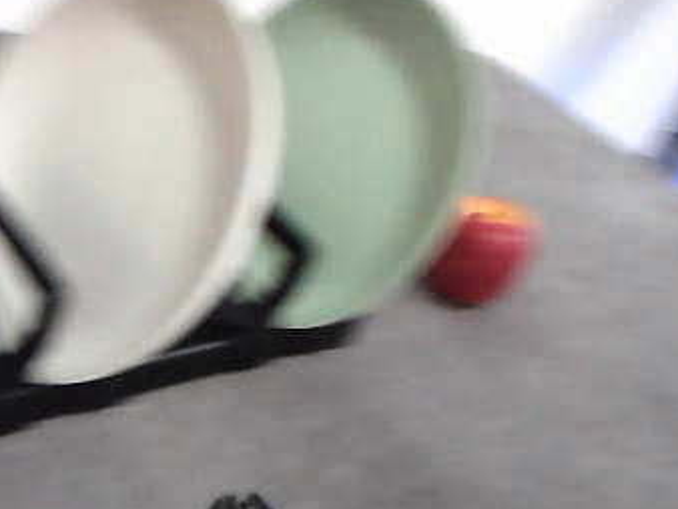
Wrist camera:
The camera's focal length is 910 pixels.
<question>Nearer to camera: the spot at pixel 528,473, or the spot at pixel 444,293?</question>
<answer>the spot at pixel 528,473</answer>
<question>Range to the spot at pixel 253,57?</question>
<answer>around 39.7 centimeters</answer>
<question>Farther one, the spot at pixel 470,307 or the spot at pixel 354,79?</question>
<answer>the spot at pixel 470,307</answer>
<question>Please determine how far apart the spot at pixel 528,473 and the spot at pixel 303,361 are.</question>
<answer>around 14.4 centimeters</answer>
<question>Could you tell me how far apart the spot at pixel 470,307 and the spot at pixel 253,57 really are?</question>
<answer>around 31.9 centimeters</answer>
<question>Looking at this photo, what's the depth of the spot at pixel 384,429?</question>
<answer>around 51.4 centimeters</answer>
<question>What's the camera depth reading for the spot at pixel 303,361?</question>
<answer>around 53.9 centimeters</answer>
